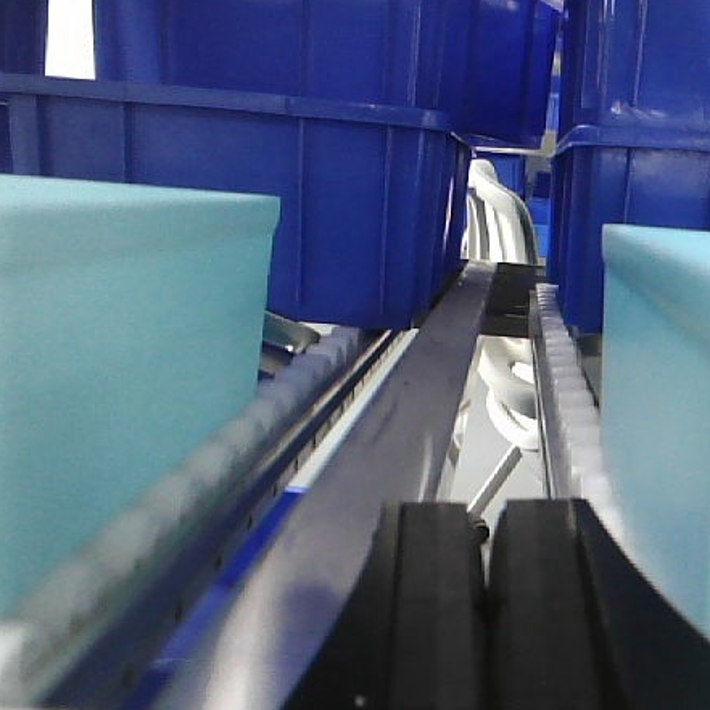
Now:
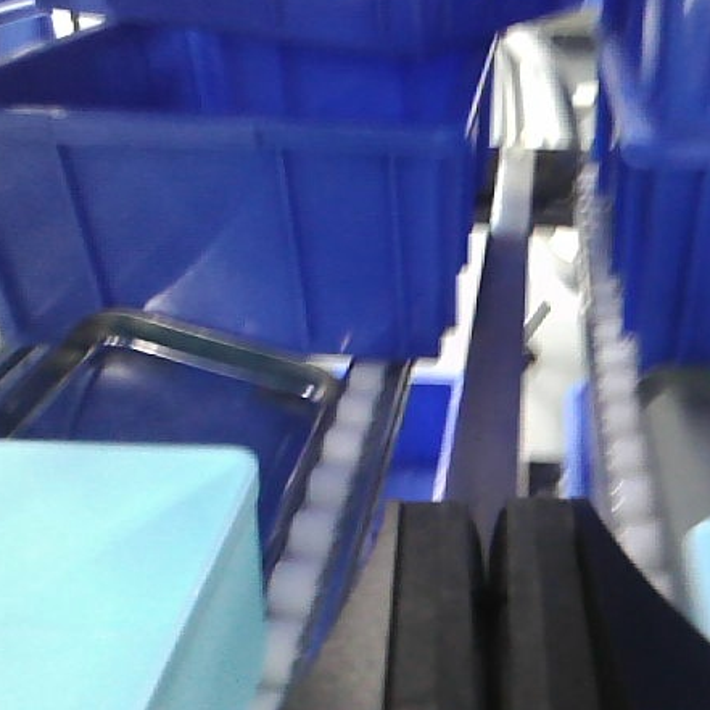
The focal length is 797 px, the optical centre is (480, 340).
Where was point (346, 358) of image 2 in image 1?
[328, 328]
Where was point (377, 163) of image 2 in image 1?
[379, 128]
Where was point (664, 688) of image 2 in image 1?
on the gripper
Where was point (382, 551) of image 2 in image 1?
on the gripper
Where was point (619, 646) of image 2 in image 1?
on the gripper
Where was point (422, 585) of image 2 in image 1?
on the gripper
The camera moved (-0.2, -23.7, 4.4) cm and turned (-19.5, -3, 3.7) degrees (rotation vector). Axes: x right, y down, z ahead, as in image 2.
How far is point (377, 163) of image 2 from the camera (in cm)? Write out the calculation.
In image 1: (379, 128)
Lens distortion: small
With the camera's turn undone = (379, 128) rotated by (19.5, 3, -3.7) degrees = (383, -195)
Shift in y = -195 - 163 = -358 px
Pixels from centre = -195 - 340 = -535 px
Depth = (focal length · move down - pixels from centre · move ahead) / shift = (797 · (-23.7) - (-535) · 4.4) / (-358) = (-18888.9 - (-2354)) / (-358) = -16534.9 / (-358) = 46.2 cm
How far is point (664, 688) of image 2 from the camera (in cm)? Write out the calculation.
In image 1: it moves with the camera, so can't triangulate
Depth by eye ≈ 7.4 cm
